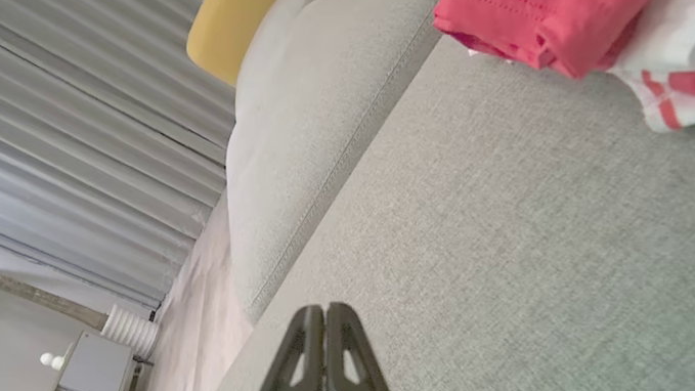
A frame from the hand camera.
Question: Work out how far pixel [9, 340] is from the camera's viewpoint. In m, please. Round it. Tell me briefly.
Answer: Pixel [9, 340] appears at a camera distance of 2.9 metres.

Question: So how far is pixel [41, 337] from pixel [107, 2] (m)? Round it. Tell me briefly.
Answer: Pixel [107, 2] lies at a distance from pixel [41, 337] of about 2.2 metres.

Question: Is pixel [224, 300] located more distant from the camera compared to pixel [41, 337]? Answer yes or no.
Answer: no

Question: need distance pixel [92, 226] to pixel [213, 236]
In m, please. Round it. Tell me briefly.
Answer: Pixel [92, 226] and pixel [213, 236] sit about 1.2 metres from each other.

